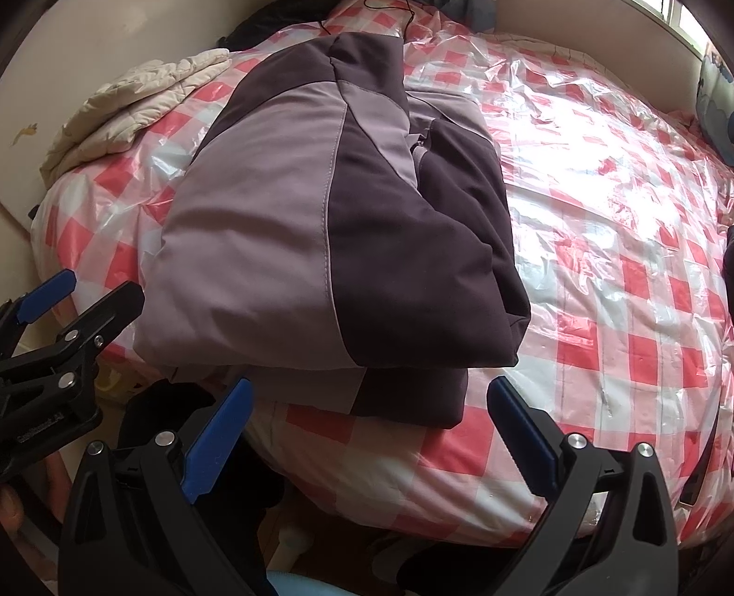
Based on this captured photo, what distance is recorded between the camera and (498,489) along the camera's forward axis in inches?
8.34

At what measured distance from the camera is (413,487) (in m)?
0.226

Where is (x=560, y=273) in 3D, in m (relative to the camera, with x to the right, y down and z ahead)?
(0.244, -0.031, 0.306)

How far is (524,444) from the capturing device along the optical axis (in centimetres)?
7.5

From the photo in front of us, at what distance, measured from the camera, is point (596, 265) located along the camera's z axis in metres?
0.304

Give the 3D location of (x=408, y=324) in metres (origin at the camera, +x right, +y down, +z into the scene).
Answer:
(0.021, 0.013, 0.142)

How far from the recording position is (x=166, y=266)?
18.8 centimetres

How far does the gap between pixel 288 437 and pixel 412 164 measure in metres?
0.271

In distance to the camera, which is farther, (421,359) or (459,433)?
(459,433)

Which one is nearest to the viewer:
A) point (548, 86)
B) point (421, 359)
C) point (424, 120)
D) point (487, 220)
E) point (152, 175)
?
point (421, 359)

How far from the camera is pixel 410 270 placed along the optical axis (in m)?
0.145

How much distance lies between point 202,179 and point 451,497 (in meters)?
0.369

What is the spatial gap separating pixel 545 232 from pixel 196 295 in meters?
0.399

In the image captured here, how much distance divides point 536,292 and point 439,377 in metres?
0.174

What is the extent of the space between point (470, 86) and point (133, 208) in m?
0.719

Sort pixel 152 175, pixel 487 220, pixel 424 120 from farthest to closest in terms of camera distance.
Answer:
1. pixel 152 175
2. pixel 424 120
3. pixel 487 220

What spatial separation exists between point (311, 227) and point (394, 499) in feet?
0.823

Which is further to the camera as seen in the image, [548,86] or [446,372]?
[548,86]

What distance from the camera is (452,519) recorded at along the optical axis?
0.704ft

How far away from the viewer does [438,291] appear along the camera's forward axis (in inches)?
5.60

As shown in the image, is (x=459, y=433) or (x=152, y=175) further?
(x=152, y=175)

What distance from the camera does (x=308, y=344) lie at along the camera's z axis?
155 mm

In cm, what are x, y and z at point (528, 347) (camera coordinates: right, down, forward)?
(17.2, 5.3, 27.2)
